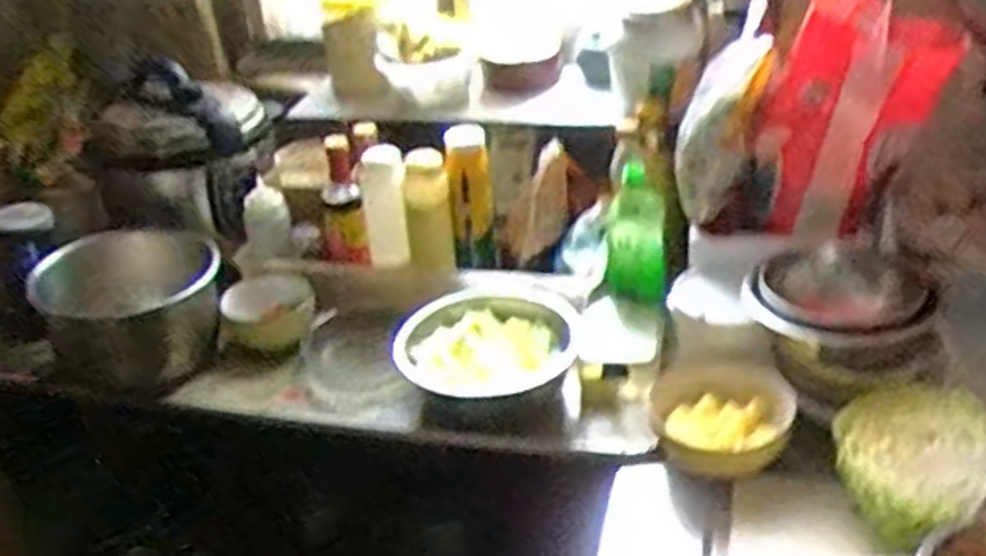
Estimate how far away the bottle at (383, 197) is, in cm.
132.6
